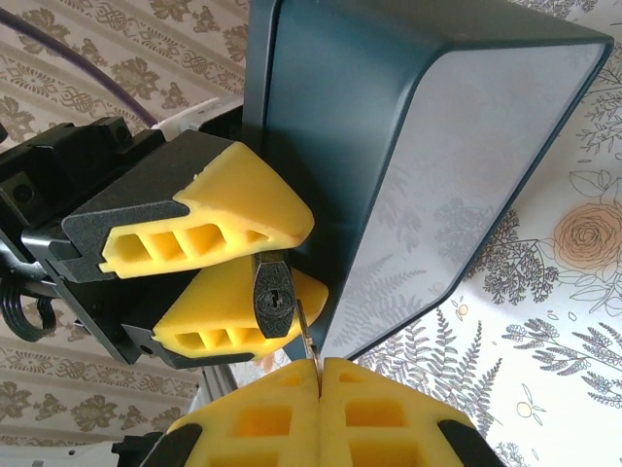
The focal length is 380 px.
Length of the straight line joining pixel column 221, row 140 and the dark-blue box near column 389, row 146? In mm, please.
Answer: About 60 mm.
Find how much deeper pixel column 153, row 301 is than the padlock near column 274, row 300 in this image. In mm, please.
Answer: About 32 mm.
distance from camera to the dark-blue box near column 389, row 146? In mm, please.
Answer: About 103 mm.
what is distance of pixel column 89, row 435 to the camera
In mm, please.
Answer: About 666 mm.
Is it pixel column 485, row 99 or pixel column 129, row 395 that's farther from the camera?
Answer: Pixel column 129, row 395.
How far off is pixel column 551, row 344 from whoever took this picture? In mm, please.
Answer: About 208 mm.
